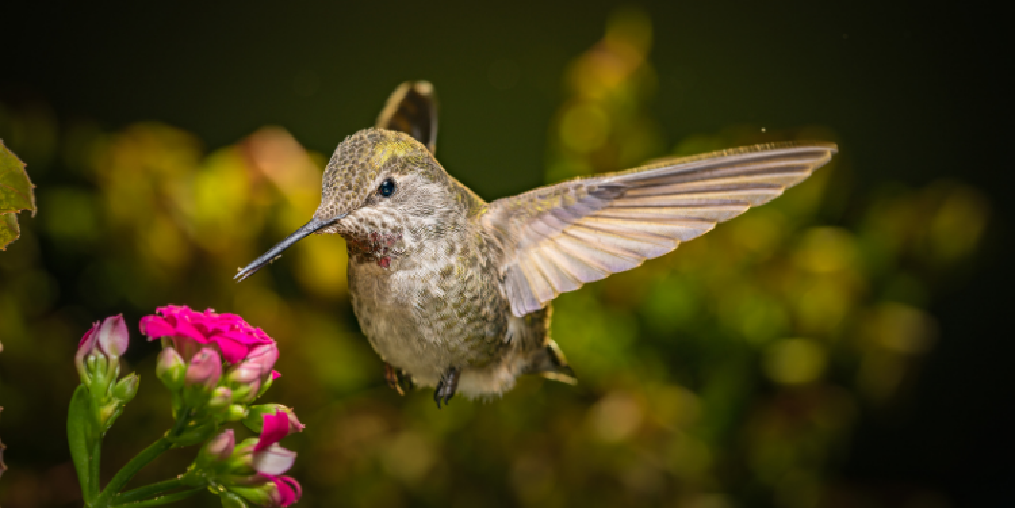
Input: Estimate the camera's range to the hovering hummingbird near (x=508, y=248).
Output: ~6.6 inches
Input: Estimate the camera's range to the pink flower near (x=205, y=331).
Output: ~5.1 inches
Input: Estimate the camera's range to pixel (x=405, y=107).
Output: ~7.6 inches
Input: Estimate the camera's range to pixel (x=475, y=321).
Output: ~6.4 inches
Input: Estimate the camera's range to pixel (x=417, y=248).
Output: ~5.9 inches
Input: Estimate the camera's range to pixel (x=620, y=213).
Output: ~6.5 inches
